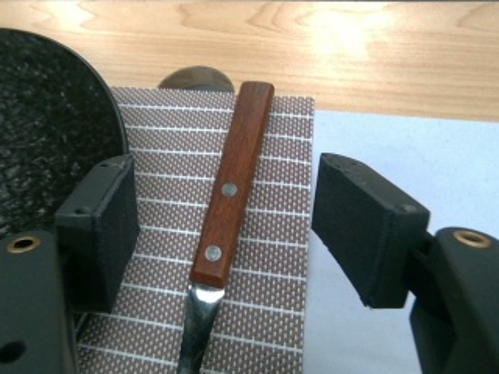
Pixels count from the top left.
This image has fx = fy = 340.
Judging by the image, which way, down or up, should the riveted brown handle @ column 233, row 183 go to reach the placemat @ column 176, row 120?
A) down
B) up
B
Robot gripper fingers open to 3 centimeters: is the riveted brown handle @ column 233, row 183 too wide to fit between them?
A) No
B) Yes
A
